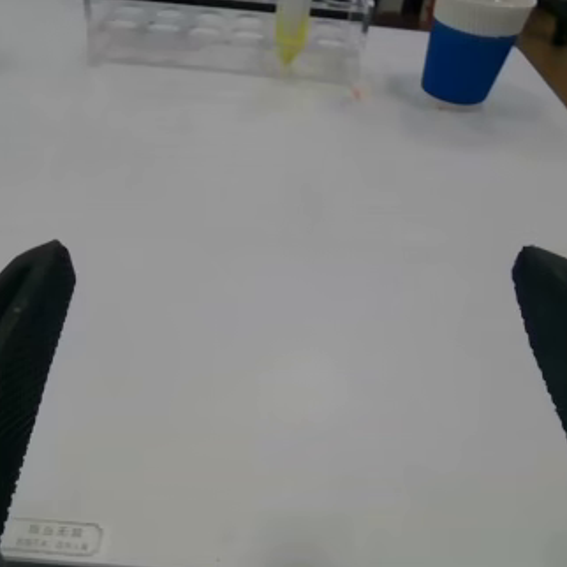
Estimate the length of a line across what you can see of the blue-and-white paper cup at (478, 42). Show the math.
True size ~ 6.3 cm
Edges: (431, 35), (511, 47)
Apparent size = sqrt((511 - 431)**2 + (47 - 35)**2) = 81 px
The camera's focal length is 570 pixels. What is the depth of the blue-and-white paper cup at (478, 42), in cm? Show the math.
Distance = focal length * true size / apparent size = 570 * 6.3 / 81 = 44.3 cm
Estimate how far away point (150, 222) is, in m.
0.349
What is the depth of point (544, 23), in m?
2.952
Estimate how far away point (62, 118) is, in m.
0.433
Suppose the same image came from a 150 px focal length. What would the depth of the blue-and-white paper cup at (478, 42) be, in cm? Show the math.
Distance = focal length * true size / apparent size = 150 * 6.3 / 81 = 11.7 cm
